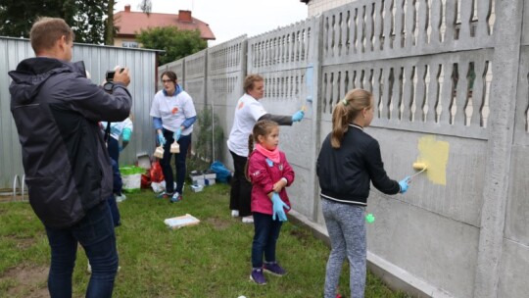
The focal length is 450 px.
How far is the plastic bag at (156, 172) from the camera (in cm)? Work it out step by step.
Edge pixels: (153, 161), (158, 182)
Real size ≈ 35.7 cm
Size in pixels = √((158 − 153)² + (182 − 161)²) = 22 px
Depth = focal length × real size ÷ size in pixels = 450 × 35.7 ÷ 22 = 730.2 cm
